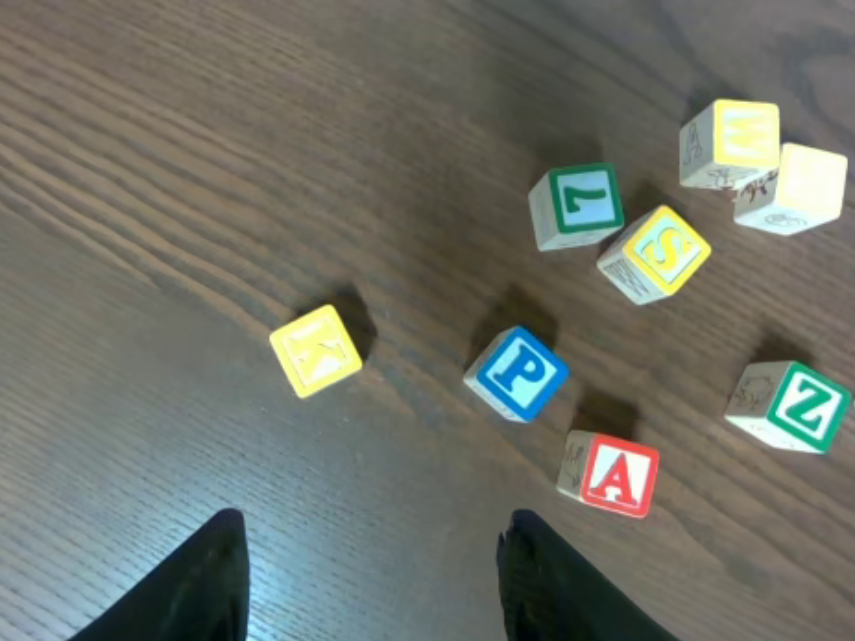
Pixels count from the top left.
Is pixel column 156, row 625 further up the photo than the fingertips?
No.
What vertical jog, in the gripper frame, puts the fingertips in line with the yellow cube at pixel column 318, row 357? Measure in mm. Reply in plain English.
The gripper's vertical error to the yellow cube at pixel column 318, row 357, expressed in its own frame, is 46 mm down.
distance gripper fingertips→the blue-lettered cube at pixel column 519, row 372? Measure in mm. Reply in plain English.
It measures 170 mm.
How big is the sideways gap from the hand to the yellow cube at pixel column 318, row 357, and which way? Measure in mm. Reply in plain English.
About 21 mm to the left.
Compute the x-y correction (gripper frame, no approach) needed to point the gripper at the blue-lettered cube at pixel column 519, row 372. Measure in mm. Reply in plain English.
Move the gripper 63 mm to the right and 53 mm down.
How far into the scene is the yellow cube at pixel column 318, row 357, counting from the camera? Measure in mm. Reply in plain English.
Close to 249 mm.
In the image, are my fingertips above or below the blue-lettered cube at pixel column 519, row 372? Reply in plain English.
The fingertips appear below the blue-lettered cube at pixel column 519, row 372 in the image.
